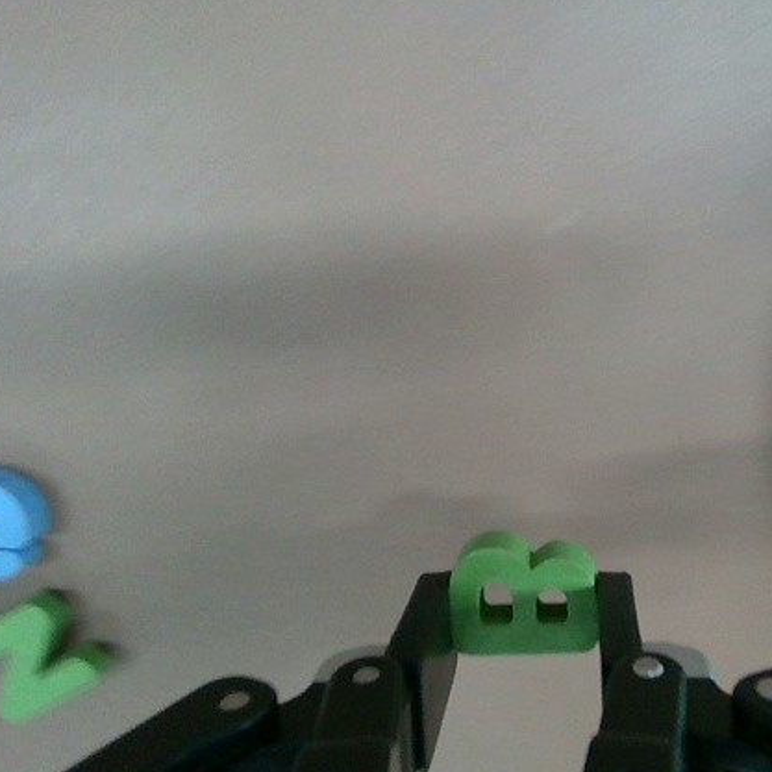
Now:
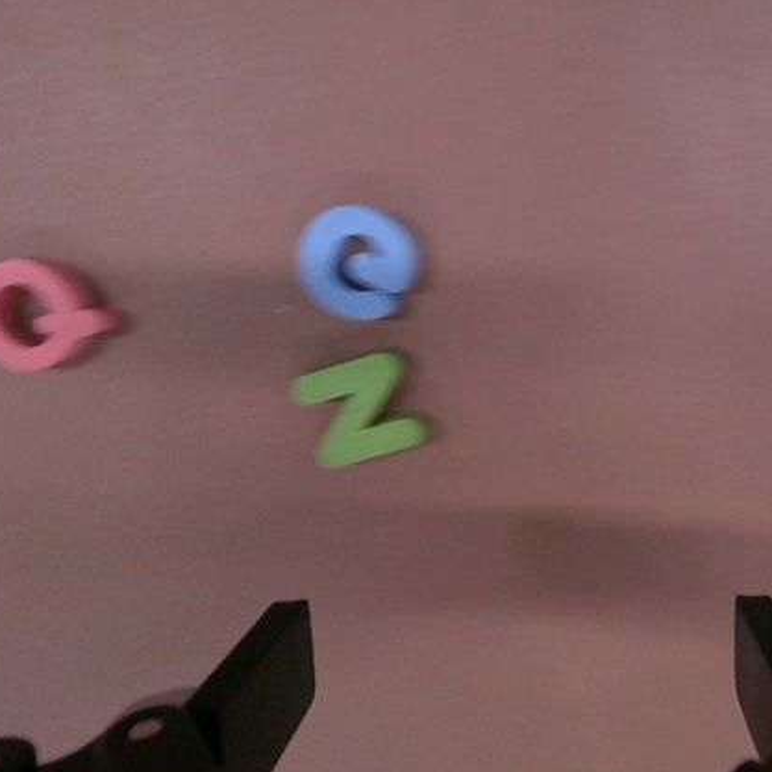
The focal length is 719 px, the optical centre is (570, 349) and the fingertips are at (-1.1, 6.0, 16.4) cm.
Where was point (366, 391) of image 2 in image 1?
[26, 644]
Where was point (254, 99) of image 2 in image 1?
out of view
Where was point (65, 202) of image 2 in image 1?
out of view
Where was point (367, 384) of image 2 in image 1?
[24, 637]
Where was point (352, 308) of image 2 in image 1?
out of view
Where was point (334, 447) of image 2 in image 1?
[13, 702]
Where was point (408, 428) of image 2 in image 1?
[82, 670]
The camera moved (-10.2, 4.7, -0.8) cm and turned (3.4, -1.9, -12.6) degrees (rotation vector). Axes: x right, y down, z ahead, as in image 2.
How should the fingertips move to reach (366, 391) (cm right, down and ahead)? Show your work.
In image 1: (26, 644)
Lens distortion: small
Without the rotation = (26, 644) rotated by (-3.4, 1.9, 12.6) degrees = (-3, 562)
Shift in x = -3 - 366 = -369 px
Pixels from centre = -3 - 570 = -573 px
Depth = (focal length * move right - pixels from centre * move ahead) / shift = (719 * (-10.2) - (-573) * (-0.8)) / (-369) = (-7333.8 - 458.4) / (-369) = -7792.2 / (-369) = 21.1 cm
Right of the camera = (x - centre x) * depth / focal length = (366 - 570) * 21.1 / 719 = -6.0 cm
Down from the camera = (y - centre y) * depth / focal length = (391 - 349) * 21.1 / 719 = 1.2 cm
Offset = (right, down, depth) - fingertips = (-6.0, 1.2, 21.1) - (-1.1, 6.0, 16.4) = (-4.9, -4.8, 4.7) cm
Is that point where the fingertips would close? no
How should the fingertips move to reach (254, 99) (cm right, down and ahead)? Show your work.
In image 1: out of view, so can't triangulate
Depth: about 20.1 cm
Right of the camera = (x - centre x) * depth / focal length = (254 - 570) * 20.1 / 719 = -8.8 cm
Down from the camera = (y - centre y) * depth / focal length = (99 - 349) * 20.1 / 719 = -7.0 cm
Offset = (right, down, depth) - fingertips = (-8.8, -7.0, 20.1) - (-1.1, 6.0, 16.4) = (-7.7, -13.0, 3.7) cm
Is that point where the fingertips would close? no
